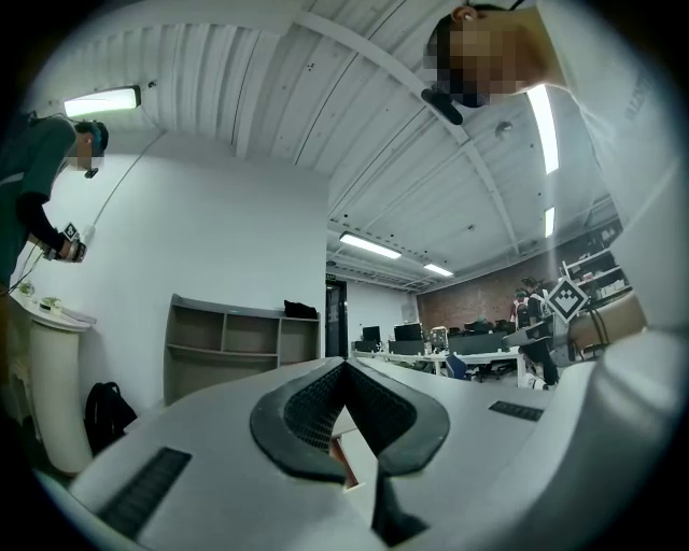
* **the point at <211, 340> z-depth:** 739 mm
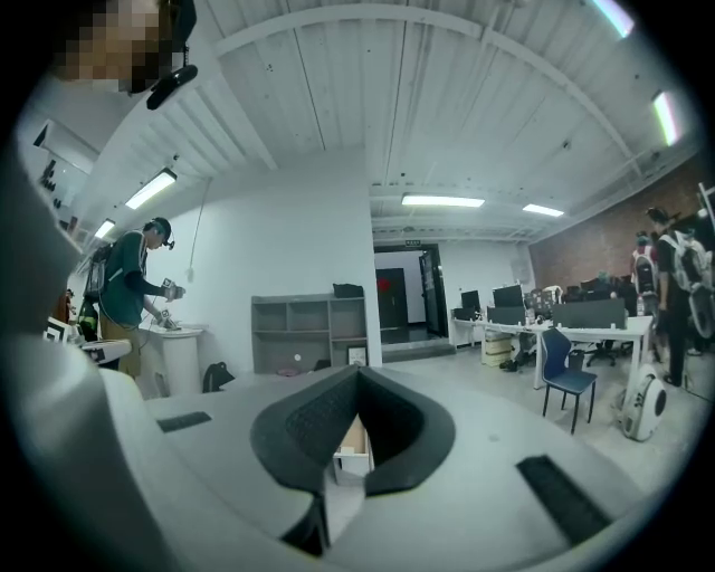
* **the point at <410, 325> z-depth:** 4471 mm
